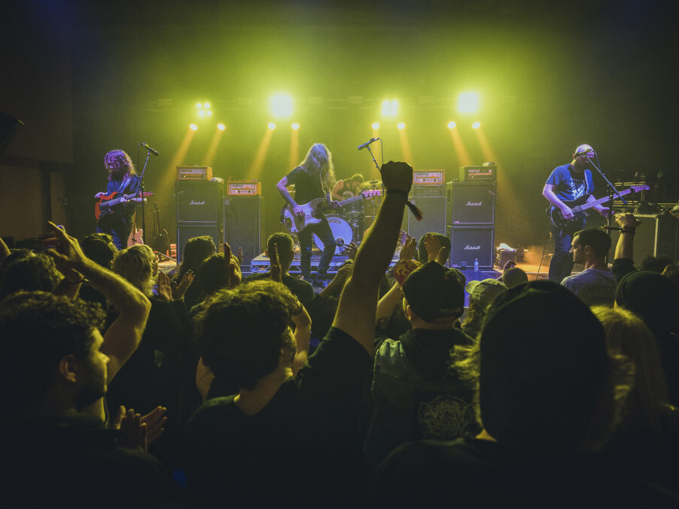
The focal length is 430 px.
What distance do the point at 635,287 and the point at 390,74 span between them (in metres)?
7.56

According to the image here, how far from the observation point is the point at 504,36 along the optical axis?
736cm

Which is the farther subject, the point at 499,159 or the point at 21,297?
the point at 499,159

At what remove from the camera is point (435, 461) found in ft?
2.06

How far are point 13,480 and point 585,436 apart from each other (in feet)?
3.04

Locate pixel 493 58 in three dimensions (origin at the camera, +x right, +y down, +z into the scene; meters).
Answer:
(2.79, -3.54, 7.76)

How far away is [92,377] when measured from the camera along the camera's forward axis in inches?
37.1

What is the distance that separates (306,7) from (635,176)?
262 inches

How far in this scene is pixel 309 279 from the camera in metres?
6.36

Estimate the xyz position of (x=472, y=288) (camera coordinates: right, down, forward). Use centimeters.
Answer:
(65, 16, 210)

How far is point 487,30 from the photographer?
7.36 meters

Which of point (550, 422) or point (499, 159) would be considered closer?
point (550, 422)

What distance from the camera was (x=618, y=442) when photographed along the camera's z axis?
0.75 m

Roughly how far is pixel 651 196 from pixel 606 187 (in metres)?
2.57

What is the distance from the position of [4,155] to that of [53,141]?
168 centimetres

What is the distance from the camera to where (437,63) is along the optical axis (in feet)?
26.3

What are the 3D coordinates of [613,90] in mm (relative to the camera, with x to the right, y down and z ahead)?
(5224, -3135, 8203)

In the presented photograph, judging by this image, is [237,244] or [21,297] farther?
[237,244]

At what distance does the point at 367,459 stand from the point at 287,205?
18.4ft

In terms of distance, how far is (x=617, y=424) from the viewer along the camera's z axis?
69 cm

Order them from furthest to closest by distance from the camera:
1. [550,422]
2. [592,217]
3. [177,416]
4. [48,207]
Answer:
[48,207] → [592,217] → [177,416] → [550,422]

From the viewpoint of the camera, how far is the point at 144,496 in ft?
2.39

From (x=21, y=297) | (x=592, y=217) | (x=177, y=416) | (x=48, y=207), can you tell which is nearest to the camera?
(x=21, y=297)
